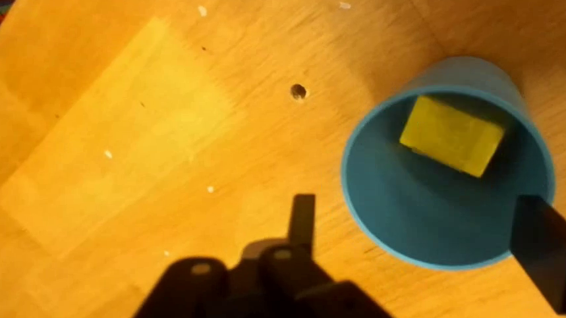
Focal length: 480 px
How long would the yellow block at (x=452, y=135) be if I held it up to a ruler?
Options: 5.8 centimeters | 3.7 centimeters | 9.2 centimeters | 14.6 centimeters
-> 3.7 centimeters
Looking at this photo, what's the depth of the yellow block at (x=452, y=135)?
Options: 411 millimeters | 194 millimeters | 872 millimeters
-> 194 millimeters
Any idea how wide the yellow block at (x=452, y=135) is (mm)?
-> 23 millimeters
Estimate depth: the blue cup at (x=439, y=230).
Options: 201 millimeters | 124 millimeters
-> 201 millimeters
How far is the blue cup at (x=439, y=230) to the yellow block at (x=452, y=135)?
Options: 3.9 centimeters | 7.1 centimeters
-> 3.9 centimeters
